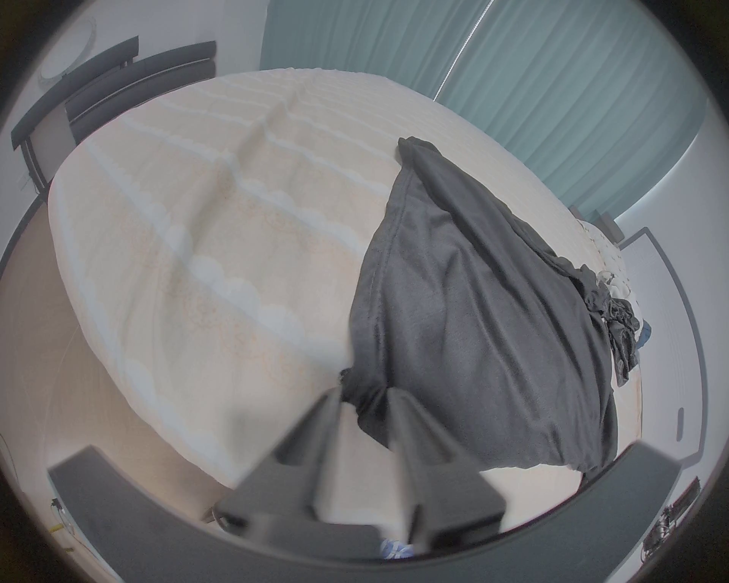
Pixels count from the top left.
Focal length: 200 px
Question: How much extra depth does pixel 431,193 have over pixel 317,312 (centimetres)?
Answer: 8.4 cm

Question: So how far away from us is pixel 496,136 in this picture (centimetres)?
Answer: 99.4 cm

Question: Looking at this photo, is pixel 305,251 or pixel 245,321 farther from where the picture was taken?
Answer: pixel 305,251

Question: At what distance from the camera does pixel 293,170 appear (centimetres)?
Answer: 15.6 cm

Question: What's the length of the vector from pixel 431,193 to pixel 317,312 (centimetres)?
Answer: 17.4 cm

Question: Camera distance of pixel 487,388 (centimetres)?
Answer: 11.9 cm

